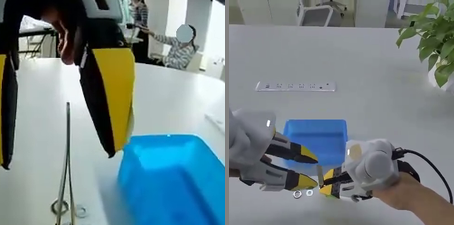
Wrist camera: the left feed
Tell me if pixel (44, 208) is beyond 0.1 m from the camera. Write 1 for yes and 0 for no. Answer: 1
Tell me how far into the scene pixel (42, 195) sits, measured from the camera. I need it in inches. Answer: about 7.0 in
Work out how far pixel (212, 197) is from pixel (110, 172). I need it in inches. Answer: about 5.4 in
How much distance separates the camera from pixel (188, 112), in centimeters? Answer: about 45.1 cm
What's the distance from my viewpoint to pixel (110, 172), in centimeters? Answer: about 22.9 cm
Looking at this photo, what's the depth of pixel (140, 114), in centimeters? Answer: about 38.7 cm
